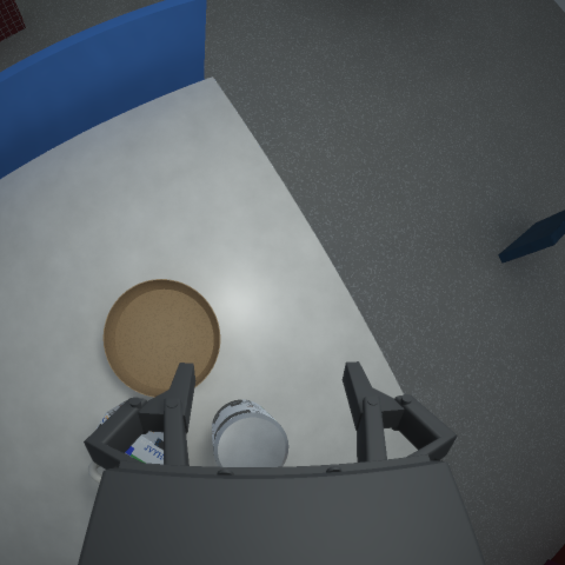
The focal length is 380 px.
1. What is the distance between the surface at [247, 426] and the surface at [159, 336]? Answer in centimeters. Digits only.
17.1
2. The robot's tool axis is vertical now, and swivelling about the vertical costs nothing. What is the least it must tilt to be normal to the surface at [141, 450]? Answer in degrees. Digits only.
0
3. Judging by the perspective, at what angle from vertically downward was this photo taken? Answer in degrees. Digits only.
15
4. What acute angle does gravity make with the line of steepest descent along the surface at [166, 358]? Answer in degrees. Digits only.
90
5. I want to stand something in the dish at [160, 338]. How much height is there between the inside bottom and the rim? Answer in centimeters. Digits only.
3.0
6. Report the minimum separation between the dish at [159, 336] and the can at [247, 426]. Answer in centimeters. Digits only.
4.0
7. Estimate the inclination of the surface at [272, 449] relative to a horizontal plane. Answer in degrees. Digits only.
0
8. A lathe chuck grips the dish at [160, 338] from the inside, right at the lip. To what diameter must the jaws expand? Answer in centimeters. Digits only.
13.6
